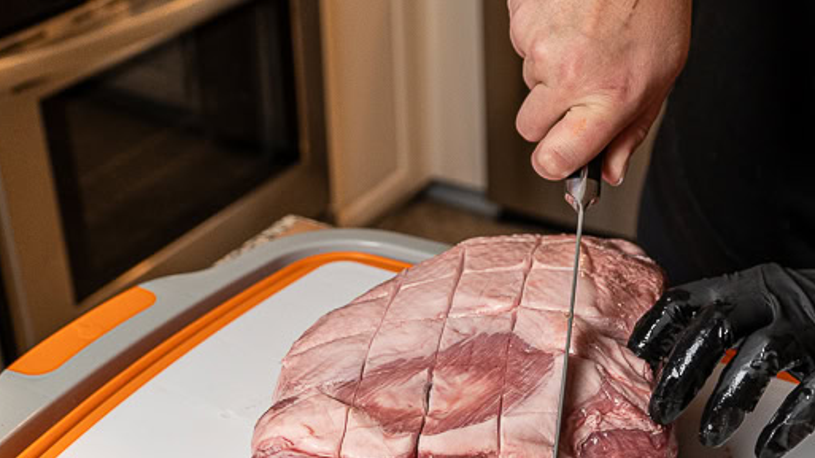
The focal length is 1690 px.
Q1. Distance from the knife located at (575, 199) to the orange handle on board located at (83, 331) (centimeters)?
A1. 34.1

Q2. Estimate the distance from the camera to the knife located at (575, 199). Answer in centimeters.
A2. 95.0

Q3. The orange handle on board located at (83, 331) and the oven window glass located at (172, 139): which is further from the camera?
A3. oven window glass

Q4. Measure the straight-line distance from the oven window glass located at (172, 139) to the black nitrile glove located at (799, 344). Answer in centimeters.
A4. 105.3

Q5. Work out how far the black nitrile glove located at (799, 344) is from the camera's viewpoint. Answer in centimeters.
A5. 88.7

